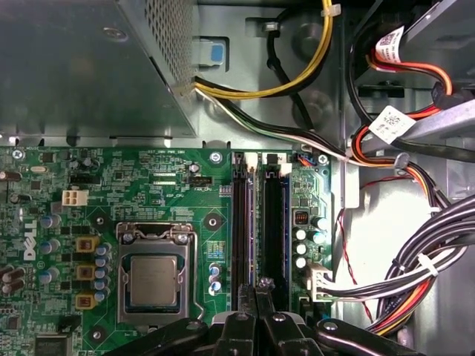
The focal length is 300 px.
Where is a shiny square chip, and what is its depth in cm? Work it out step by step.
Pixel: (152, 278)
Edge pixels: (153, 256), (153, 306)
Span in the image = 306 − 256 = 50 px
Actual span ≈ 3.2 cm
Distance from the camera = focal length × actual span / span in the image = 300 × 3.2 / 50 = 19.2 cm
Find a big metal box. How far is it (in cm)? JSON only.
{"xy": [90, 67], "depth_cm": 9.1}
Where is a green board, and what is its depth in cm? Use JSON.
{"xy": [149, 186], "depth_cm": 19.7}
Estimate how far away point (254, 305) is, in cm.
12.3
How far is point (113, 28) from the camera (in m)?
0.07
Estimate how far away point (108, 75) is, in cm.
9.7
